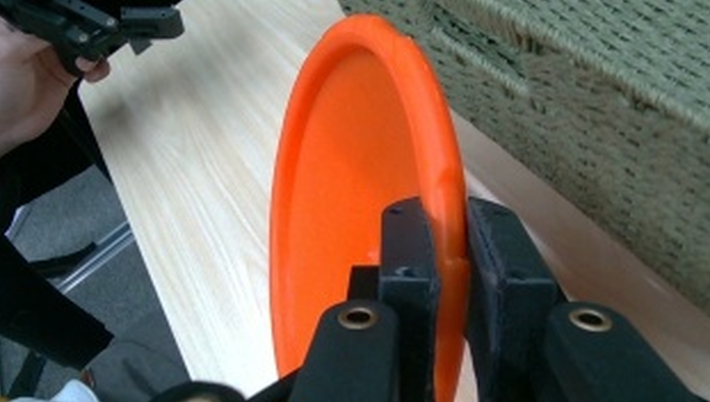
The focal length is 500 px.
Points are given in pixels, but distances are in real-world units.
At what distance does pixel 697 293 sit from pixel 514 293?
201 millimetres

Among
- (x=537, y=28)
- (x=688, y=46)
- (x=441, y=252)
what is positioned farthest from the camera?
(x=688, y=46)

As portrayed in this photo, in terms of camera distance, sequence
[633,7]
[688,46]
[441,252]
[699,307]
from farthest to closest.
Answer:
1. [633,7]
2. [688,46]
3. [699,307]
4. [441,252]

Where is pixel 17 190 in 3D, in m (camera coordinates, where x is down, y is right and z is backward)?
(-0.009, -0.307, -0.475)

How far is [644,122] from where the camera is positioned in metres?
0.173

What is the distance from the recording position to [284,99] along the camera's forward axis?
1.404ft

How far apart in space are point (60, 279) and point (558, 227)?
5.183ft

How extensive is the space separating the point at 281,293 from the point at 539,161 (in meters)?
0.160

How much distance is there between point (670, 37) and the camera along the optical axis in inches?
11.84

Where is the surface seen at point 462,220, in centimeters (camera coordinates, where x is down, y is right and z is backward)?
(0.4, 2.1, -9.6)

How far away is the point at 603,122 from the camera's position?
0.641 feet

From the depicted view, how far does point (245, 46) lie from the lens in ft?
1.606

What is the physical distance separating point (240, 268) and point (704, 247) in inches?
11.00

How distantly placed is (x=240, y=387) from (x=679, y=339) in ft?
0.806

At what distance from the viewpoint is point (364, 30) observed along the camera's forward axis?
166mm

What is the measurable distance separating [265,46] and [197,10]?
0.466 ft

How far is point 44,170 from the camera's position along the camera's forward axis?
143.2 cm

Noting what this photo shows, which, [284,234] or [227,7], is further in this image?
[227,7]

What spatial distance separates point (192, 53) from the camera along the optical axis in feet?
1.710

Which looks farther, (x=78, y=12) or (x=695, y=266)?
(x=78, y=12)

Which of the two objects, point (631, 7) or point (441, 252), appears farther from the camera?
point (631, 7)

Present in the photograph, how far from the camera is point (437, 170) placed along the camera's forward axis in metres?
0.101

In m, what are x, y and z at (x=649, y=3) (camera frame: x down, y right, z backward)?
(-0.134, 0.200, -0.320)
